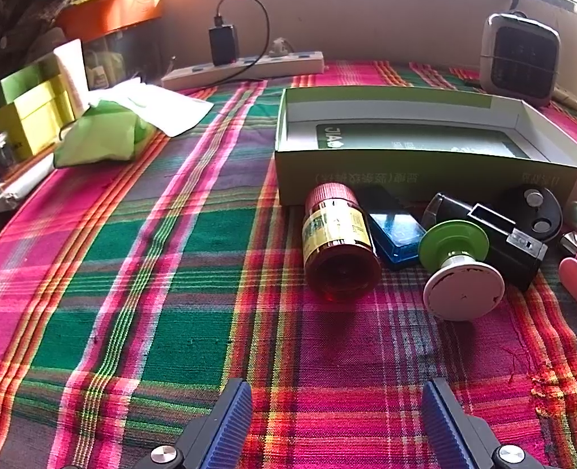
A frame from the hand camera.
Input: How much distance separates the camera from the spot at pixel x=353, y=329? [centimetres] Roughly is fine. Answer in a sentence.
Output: From where the picture was taken, the spot at pixel x=353, y=329 is about 14cm away.
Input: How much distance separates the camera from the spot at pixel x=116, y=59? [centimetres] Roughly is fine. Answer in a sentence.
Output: From where the picture was taken, the spot at pixel x=116, y=59 is about 54cm away.
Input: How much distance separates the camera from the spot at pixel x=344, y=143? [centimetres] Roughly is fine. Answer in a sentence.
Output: From where the picture was taken, the spot at pixel x=344, y=143 is about 27cm away.
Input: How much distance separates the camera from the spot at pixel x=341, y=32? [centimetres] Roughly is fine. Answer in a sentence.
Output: From where the picture was taken, the spot at pixel x=341, y=32 is about 59cm away.
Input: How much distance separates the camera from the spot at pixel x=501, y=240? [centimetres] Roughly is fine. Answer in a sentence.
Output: From where the picture was taken, the spot at pixel x=501, y=240 is about 14cm away.
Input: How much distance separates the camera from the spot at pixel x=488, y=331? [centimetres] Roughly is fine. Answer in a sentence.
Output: From where the picture was taken, the spot at pixel x=488, y=331 is about 13cm away.
